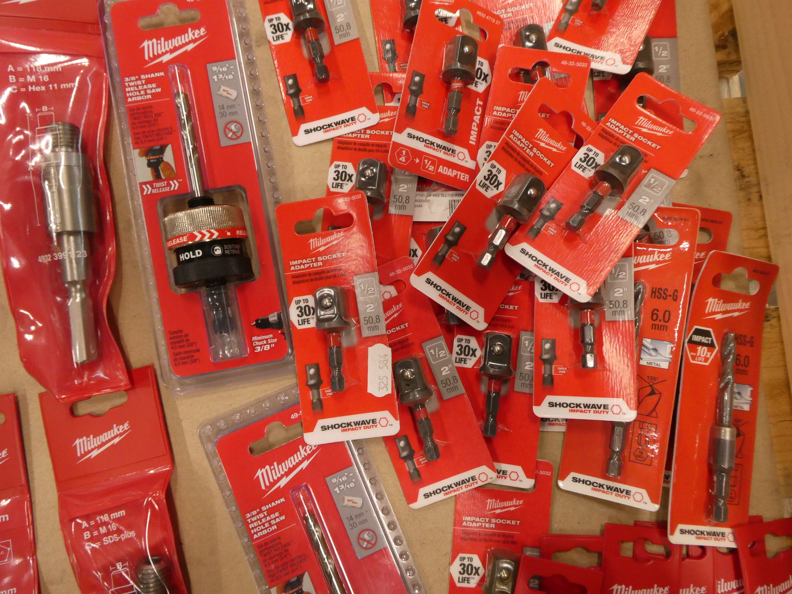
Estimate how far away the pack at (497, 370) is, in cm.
29.7
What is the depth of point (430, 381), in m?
0.286
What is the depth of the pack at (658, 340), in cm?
28.7
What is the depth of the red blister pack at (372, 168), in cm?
29.8
